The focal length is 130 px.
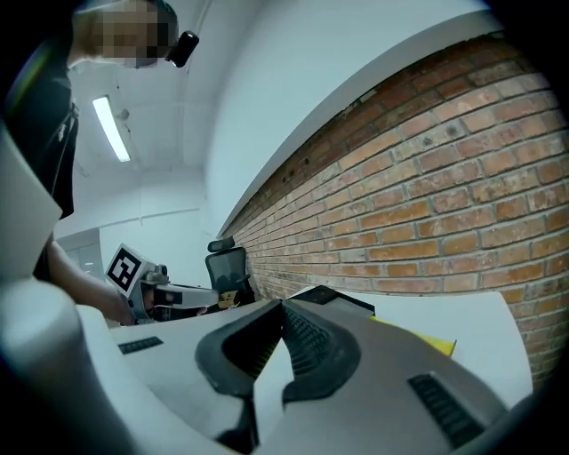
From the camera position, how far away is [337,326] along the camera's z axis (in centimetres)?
6.6

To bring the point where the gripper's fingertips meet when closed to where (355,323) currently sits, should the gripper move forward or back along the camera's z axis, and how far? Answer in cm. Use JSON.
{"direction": "back", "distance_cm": 4.0}

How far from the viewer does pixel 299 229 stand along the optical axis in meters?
0.716

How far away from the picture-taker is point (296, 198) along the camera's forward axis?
0.689 m

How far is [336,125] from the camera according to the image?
42.5cm

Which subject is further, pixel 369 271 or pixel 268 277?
pixel 268 277

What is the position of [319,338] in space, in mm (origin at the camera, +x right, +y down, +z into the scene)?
(20, 62, 64)

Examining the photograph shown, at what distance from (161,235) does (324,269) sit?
9.525 feet

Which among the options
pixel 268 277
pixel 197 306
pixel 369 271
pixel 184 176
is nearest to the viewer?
pixel 197 306

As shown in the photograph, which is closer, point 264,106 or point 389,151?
point 389,151

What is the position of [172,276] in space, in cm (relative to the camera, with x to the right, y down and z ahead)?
(-209.4, 85.5, 198.6)

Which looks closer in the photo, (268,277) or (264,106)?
(264,106)

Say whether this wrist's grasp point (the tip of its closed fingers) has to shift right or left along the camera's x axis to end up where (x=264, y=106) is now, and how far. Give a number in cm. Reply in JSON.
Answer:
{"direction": "left", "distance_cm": 9.7}

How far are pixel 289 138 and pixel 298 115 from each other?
0.313 feet

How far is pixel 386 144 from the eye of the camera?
1.031 ft

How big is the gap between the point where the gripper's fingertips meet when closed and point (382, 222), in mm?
430

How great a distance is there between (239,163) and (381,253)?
993 mm

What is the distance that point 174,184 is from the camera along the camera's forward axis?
2.299 meters

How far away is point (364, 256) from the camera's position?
444 mm

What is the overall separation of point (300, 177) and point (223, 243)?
4.013ft

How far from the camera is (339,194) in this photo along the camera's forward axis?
49.1 centimetres

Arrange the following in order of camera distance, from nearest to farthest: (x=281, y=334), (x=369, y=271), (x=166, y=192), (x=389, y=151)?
(x=281, y=334) → (x=389, y=151) → (x=369, y=271) → (x=166, y=192)

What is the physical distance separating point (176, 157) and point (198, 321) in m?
3.386

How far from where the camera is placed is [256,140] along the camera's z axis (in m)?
0.647

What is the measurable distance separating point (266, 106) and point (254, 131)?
159 millimetres

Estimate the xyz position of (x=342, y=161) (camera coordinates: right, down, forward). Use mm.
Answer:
(216, -261, 448)

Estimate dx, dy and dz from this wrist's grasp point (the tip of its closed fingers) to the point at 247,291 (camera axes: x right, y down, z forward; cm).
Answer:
(-33.3, 50.4, 103.0)
